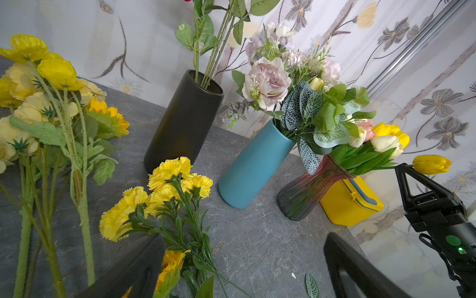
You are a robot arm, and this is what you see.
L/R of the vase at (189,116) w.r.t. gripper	left
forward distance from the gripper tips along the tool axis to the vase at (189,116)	8 in
